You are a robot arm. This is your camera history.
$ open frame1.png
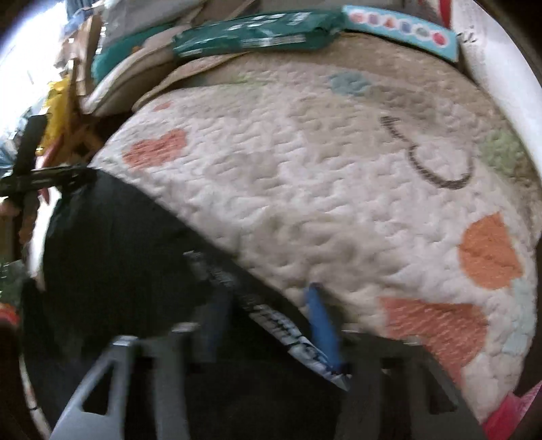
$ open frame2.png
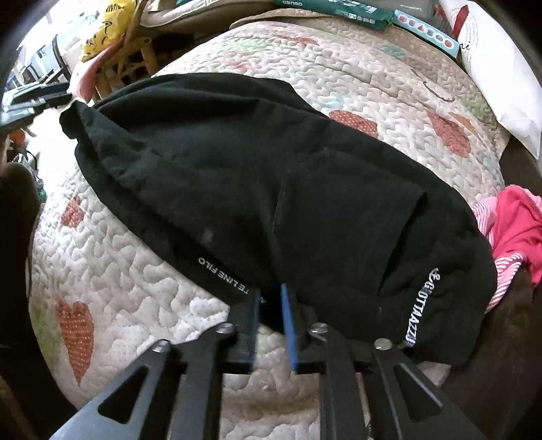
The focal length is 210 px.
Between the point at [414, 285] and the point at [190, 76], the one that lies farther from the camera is the point at [190, 76].
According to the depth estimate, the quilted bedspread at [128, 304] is 0.12 meters from the camera.
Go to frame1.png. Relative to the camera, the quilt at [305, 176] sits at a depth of 0.15 meters.
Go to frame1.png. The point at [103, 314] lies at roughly 0.12 meters from the camera.
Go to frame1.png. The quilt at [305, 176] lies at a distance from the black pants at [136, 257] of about 0.14 meters.
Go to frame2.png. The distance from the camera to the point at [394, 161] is 0.13 meters.
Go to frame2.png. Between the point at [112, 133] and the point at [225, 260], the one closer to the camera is the point at [225, 260].
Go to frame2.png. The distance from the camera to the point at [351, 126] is 0.20 meters.
